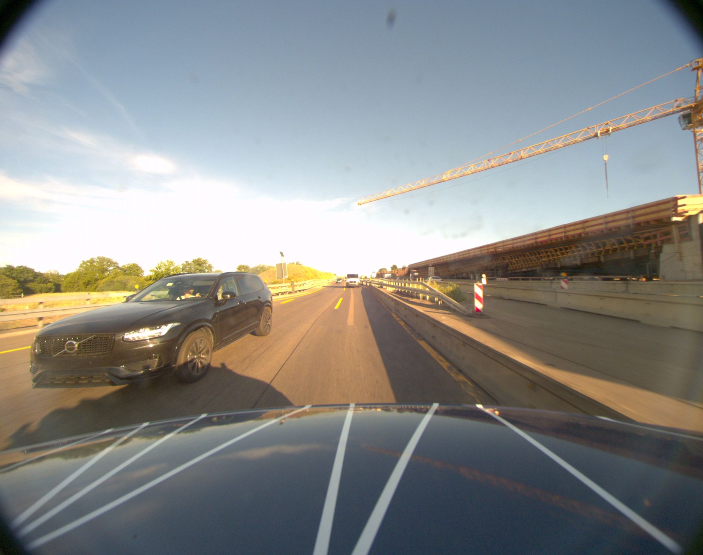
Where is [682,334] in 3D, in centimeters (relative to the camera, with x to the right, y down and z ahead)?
(801, 130, 600)

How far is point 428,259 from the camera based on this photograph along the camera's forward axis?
204 ft

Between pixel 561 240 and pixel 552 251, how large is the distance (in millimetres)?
4144

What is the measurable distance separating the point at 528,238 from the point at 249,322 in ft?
106

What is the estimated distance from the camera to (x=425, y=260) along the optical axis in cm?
6478

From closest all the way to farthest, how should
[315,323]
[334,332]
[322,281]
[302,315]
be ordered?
[334,332]
[315,323]
[302,315]
[322,281]

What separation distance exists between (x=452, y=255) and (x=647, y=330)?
43322mm

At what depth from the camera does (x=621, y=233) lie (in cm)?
1974

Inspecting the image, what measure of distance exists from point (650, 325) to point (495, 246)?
101 ft

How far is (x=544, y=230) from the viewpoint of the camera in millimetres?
25468

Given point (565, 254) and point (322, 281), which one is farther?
point (322, 281)

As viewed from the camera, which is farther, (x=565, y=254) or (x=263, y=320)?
(x=565, y=254)

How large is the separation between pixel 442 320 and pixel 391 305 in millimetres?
3171

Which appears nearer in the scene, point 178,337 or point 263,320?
point 178,337

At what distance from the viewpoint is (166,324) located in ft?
12.0

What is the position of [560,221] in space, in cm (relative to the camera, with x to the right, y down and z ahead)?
(896, -255, 1066)

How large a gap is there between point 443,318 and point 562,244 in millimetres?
24947

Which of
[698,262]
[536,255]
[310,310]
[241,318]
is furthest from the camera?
[536,255]

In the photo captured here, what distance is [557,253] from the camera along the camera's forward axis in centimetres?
2688

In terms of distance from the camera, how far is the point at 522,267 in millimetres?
32956

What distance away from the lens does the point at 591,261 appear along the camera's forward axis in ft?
76.8

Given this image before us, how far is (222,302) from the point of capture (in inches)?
212

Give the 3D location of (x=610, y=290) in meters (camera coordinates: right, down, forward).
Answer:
(18.50, 0.73, 17.72)
